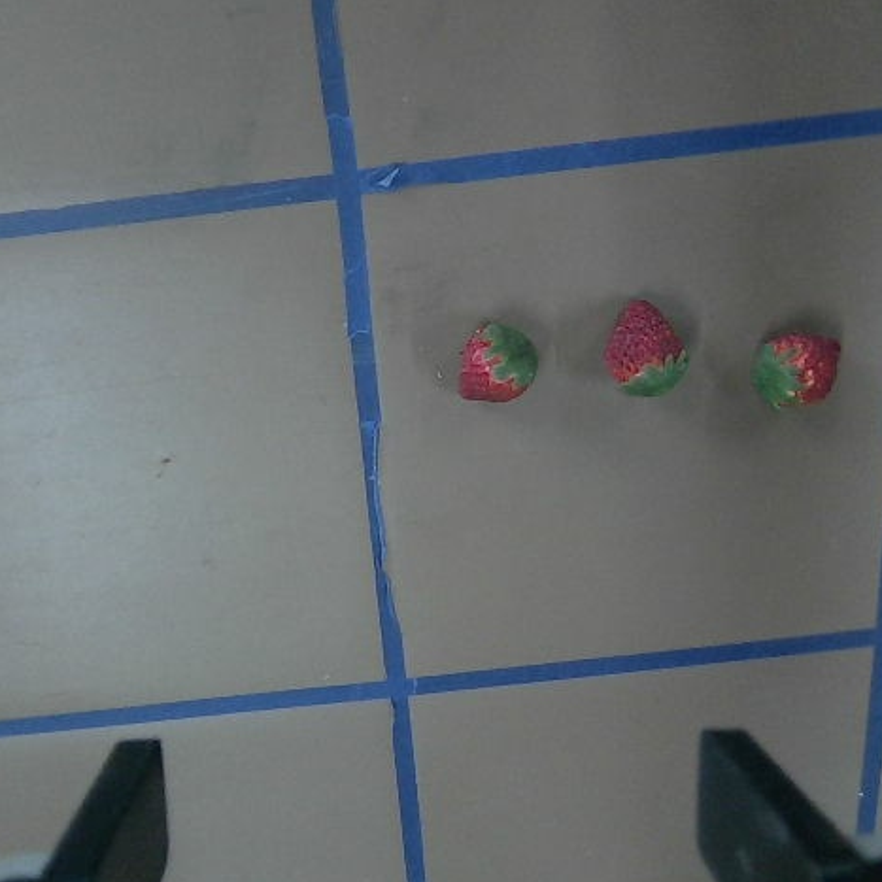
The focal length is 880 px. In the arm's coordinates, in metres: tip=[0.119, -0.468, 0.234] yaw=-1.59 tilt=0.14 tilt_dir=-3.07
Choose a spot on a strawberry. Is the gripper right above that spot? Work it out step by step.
Strawberry: pixel (644, 352)
Going straight down, the gripper lands at: (384, 438)
Error right in the image ≈ 0.104 m
Error up in the image ≈ 0.042 m
Image right, in the arm's axes = (cos(yaw), sin(yaw)) = (cos(-1.59), sin(-1.59)) = (-0.019, -1.000)
Image up, in the arm's axes = (-sin(yaw), cos(yaw)) = (1.000, -0.019)
Move = error right × image right + error up × image up = 0.104 × (-0.019, -1.000) + 0.042 × (1.000, -0.019) = (0.040, -0.105) m
Target = tip + move = (0.119, -0.468) + (0.040, -0.105) = (0.159, -0.573) m
Distance to move = √(0.040² + (-0.105)²) = 0.112 m
Lined up (within 0.02 m)? 0.112 ≥ 0.02, so no
